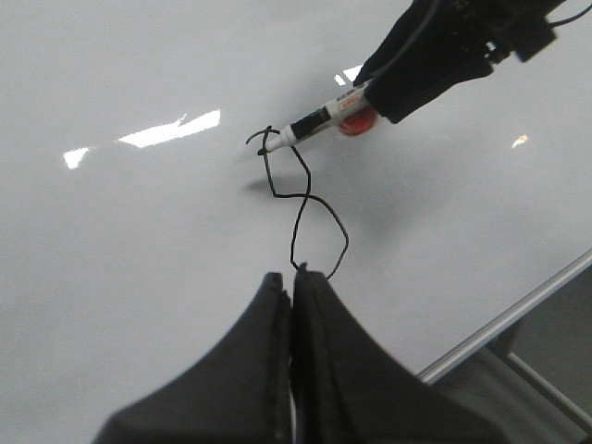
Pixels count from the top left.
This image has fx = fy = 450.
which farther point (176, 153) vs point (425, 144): Point (425, 144)
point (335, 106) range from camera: 29.4 centimetres
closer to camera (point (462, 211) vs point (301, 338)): Point (301, 338)
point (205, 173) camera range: 33.0 centimetres
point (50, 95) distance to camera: 28.5 centimetres
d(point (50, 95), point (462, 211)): 35.8 centimetres
